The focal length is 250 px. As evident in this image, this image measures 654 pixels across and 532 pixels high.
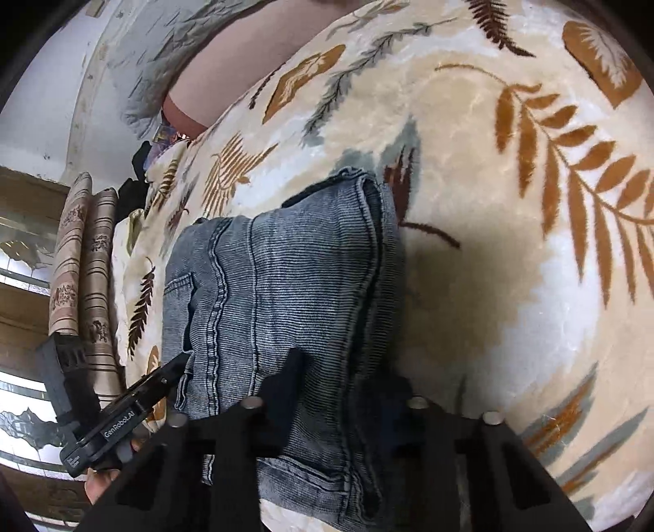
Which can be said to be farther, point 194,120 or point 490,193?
point 194,120

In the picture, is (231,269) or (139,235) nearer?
(231,269)

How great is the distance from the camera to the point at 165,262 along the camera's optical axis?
0.354 meters

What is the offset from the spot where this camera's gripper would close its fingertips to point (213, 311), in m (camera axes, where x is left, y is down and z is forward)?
(0.076, -0.021, 0.018)

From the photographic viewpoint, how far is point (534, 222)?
7.7 centimetres

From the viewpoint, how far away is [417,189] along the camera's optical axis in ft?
0.403

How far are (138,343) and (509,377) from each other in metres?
0.526

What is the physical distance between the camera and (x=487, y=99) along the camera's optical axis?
8.3 centimetres

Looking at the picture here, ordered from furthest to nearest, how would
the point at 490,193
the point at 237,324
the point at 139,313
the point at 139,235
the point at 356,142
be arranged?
the point at 139,235 > the point at 139,313 > the point at 356,142 > the point at 237,324 > the point at 490,193

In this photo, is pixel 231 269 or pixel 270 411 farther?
pixel 231 269

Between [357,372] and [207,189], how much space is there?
13.36 inches

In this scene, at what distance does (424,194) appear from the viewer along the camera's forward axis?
119mm

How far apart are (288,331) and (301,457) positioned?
0.206 ft

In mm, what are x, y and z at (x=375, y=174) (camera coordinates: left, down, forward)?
(-28, -72, 147)

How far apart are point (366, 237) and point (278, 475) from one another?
123mm

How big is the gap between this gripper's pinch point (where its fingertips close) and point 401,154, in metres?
0.124

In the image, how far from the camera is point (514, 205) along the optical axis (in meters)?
0.083

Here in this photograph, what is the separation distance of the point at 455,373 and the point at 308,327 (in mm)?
69

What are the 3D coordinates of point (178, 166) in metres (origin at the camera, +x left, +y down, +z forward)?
(0.401, -0.319, 0.516)

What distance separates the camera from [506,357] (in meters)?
0.081

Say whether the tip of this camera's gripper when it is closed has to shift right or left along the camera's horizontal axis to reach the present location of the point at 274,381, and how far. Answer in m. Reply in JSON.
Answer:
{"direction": "left", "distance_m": 0.024}

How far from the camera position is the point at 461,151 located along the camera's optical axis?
0.100 meters

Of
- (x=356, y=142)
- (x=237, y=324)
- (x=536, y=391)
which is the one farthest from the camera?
(x=356, y=142)

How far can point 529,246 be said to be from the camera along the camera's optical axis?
79 mm

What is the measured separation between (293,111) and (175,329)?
256 mm

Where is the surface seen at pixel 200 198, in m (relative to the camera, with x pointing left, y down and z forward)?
(0.194, -0.133, 0.322)

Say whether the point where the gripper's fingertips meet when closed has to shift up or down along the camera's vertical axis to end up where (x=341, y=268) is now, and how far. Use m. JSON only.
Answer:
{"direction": "up", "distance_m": 0.045}
